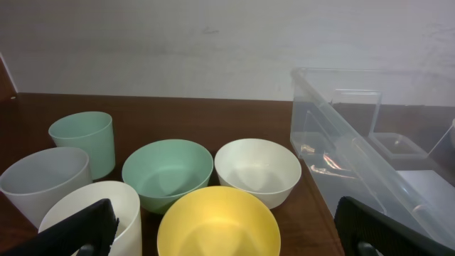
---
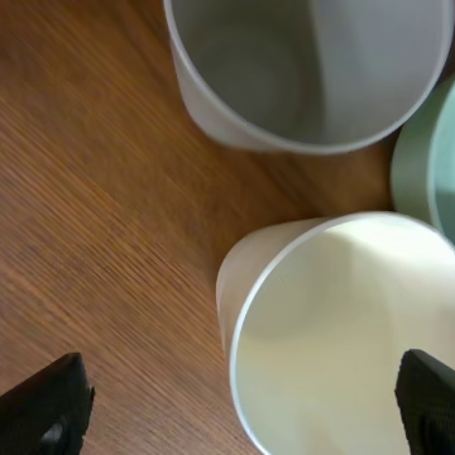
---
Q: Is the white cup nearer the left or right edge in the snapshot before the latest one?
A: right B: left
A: B
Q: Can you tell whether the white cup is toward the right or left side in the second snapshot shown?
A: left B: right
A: B
